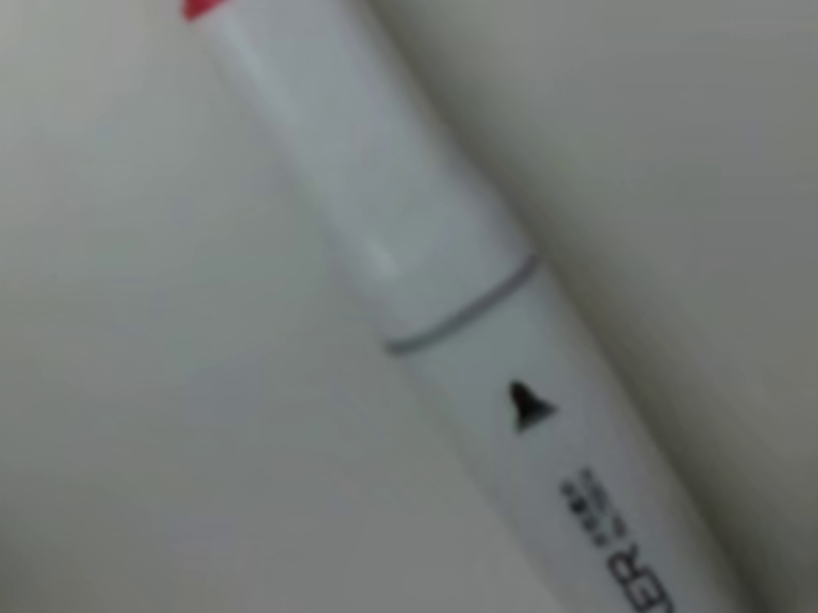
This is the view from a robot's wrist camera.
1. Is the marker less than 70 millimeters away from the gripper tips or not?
yep
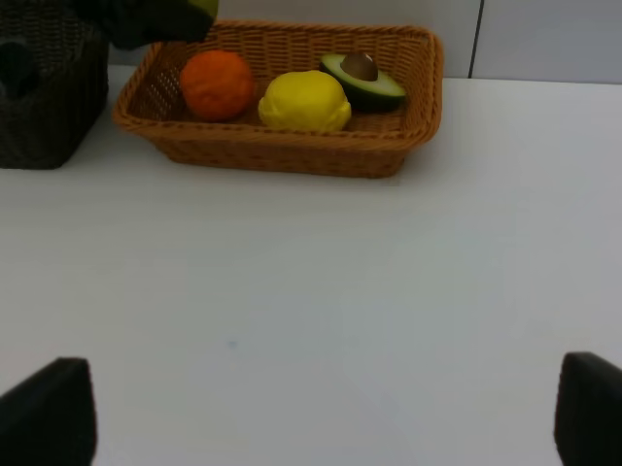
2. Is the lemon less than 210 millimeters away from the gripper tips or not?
nope
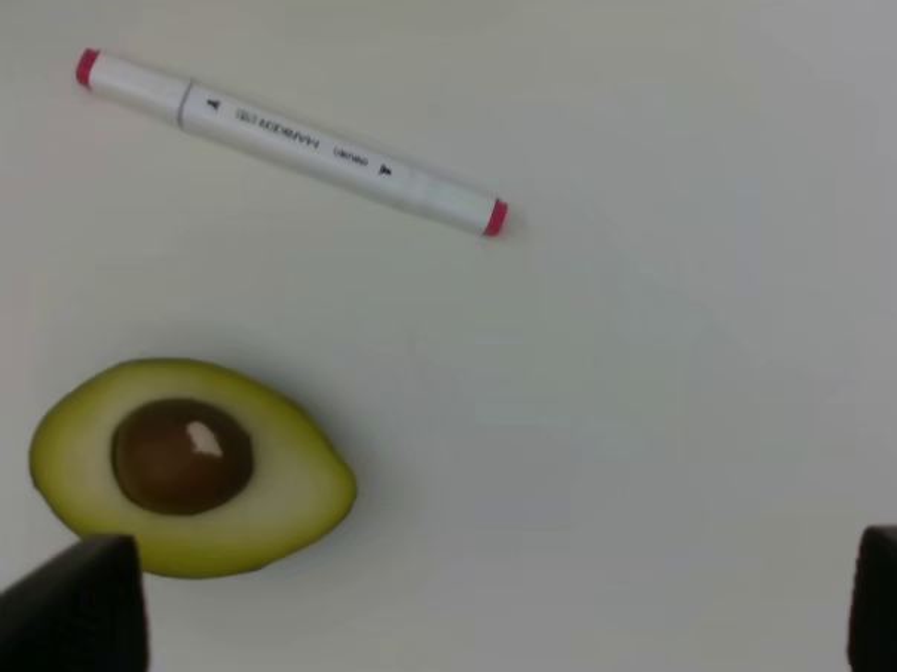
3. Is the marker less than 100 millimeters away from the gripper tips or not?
nope
